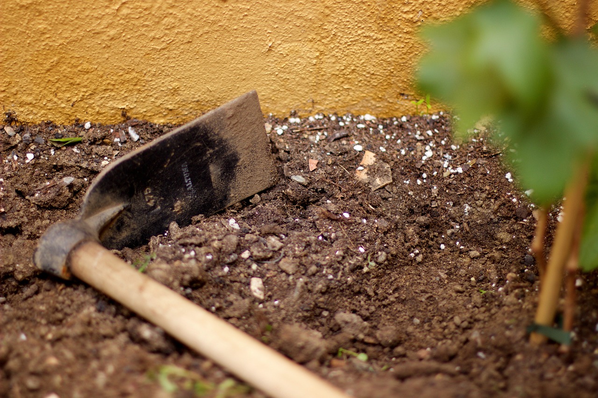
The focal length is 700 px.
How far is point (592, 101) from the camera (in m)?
0.61
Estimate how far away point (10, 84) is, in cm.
101.0
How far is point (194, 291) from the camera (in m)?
0.86
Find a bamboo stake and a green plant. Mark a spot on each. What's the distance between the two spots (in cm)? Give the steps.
Bamboo stake: pixel (560, 253), depth ≈ 70.6 cm
Green plant: pixel (194, 383), depth ≈ 69.8 cm
Offset across the image ≈ 38.9 cm
Depth offset = 70.6 - 69.8 = 0.8 cm
Straight-line distance = √(offset across the image² + depth offset²) = √(38.9² + 0.8²) = 38.9 cm
